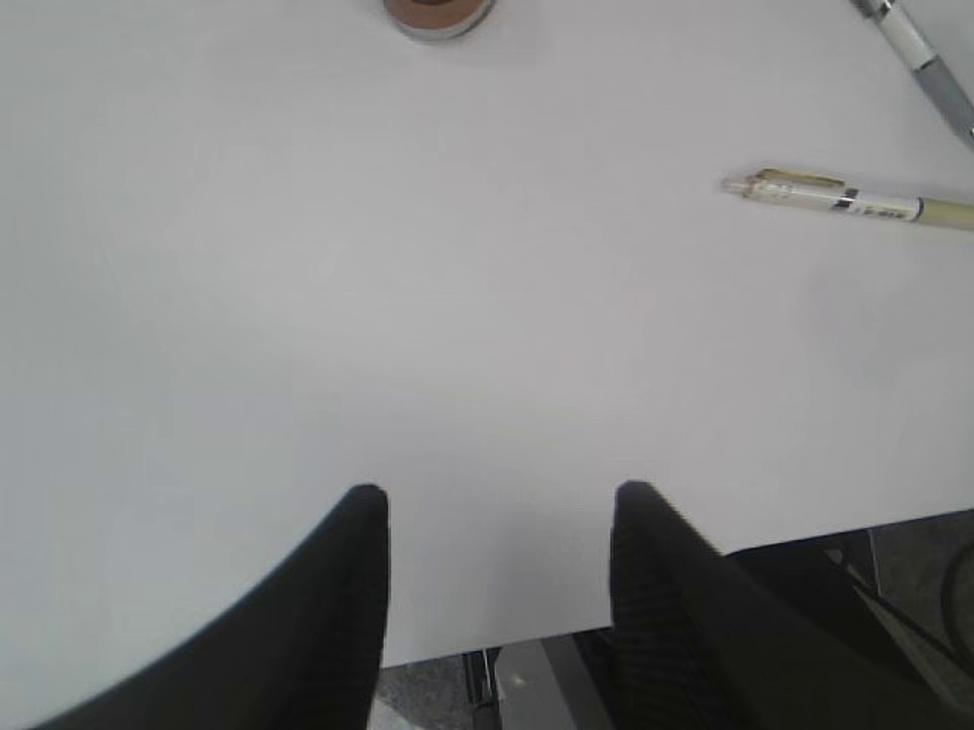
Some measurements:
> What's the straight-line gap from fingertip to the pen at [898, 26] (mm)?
365
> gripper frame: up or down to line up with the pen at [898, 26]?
up
